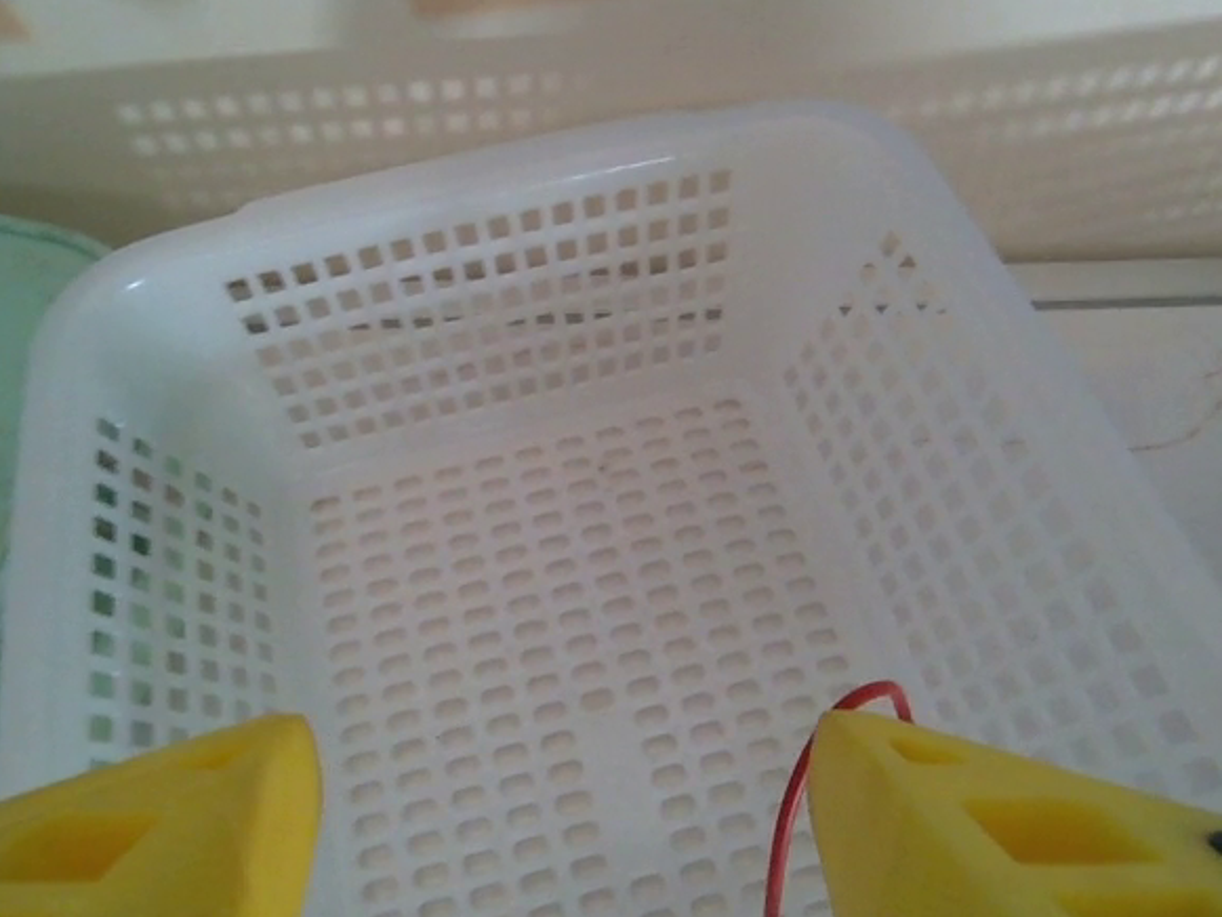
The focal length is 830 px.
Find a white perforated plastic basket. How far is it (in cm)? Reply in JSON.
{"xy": [150, 284], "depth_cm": 24.0}
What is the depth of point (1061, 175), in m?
0.336
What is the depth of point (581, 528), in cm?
29.8
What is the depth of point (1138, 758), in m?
0.191
